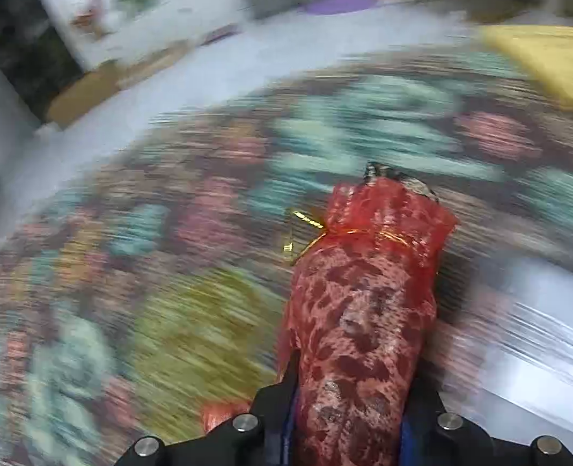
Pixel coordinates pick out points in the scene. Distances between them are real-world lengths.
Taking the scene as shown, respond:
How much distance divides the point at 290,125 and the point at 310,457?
0.20m

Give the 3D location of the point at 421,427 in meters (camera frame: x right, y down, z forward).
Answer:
(0.033, 0.049, 0.068)

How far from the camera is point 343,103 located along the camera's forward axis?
222 mm

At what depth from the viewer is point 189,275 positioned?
177 mm

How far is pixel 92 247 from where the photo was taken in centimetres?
22.7

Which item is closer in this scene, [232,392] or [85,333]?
[232,392]

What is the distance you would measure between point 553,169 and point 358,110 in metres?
0.13

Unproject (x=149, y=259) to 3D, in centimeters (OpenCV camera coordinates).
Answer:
(-8.7, 1.4, 19.6)

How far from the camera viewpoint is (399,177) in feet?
0.44

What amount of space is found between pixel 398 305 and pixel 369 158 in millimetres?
113

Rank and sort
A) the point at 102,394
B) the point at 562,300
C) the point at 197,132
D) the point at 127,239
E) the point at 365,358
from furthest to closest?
the point at 197,132
the point at 127,239
the point at 102,394
the point at 562,300
the point at 365,358

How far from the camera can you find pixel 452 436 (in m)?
0.06

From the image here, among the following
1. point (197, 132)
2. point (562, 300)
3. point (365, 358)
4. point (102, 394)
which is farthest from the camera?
point (197, 132)

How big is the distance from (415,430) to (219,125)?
248mm

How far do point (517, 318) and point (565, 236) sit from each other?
5.7 centimetres

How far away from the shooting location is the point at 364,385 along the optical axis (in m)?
0.08

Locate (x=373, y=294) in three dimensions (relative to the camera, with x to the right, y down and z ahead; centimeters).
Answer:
(2.6, 1.8, 9.6)

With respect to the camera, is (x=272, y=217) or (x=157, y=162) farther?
(x=157, y=162)

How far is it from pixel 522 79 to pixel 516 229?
15.7 cm

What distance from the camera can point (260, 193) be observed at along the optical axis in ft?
0.64

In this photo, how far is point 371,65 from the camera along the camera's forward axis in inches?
9.86

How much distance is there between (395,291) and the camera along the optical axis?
96mm

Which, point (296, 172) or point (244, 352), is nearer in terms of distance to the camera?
point (244, 352)
